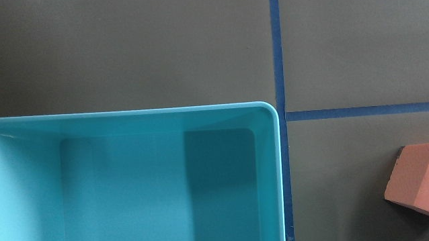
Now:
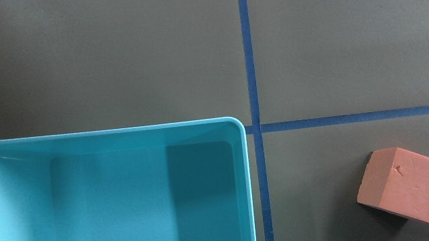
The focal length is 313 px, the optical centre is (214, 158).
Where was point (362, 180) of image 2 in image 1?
[390, 176]
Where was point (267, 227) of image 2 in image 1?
[288, 222]
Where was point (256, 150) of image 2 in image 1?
[280, 139]
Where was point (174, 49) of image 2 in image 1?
[196, 27]
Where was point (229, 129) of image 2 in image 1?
[257, 116]
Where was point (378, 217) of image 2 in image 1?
[405, 215]
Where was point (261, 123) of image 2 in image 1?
[287, 110]
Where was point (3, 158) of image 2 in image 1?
[10, 136]
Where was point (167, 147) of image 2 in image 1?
[185, 132]
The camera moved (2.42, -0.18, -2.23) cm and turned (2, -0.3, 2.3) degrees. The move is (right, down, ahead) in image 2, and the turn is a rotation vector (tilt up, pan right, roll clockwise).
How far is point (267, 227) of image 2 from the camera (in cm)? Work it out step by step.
Match in image 1: (288, 222)
Lens distortion: small
Without the rotation = (288, 222) rotated by (-2, 0.3, -2.3) degrees = (293, 230)
Shift in x = 293 − 267 = 26 px
Pixels from centre = 293 − 214 = 79 px
Depth = (focal length × move right − pixels from centre × move ahead) / shift = (313 × 2.42 − 79 × (-2.23)) / 26 = (757.46 − (-176.17)) / 26 = 933.63 / 26 = 35.9 cm
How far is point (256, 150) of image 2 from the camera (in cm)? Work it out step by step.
Match in image 1: (280, 139)
Lens distortion: small
Without the rotation = (280, 139) rotated by (-2, 0.3, -2.3) degrees = (281, 147)
Shift in x = 281 − 256 = 25 px
Pixels from centre = 281 − 214 = 67 px
Depth = (focal length × move right − pixels from centre × move ahead) / shift = (313 × 2.42 − 67 × (-2.23)) / 25 = (757.46 − (-149.41)) / 25 = 906.87 / 25 = 36.3 cm
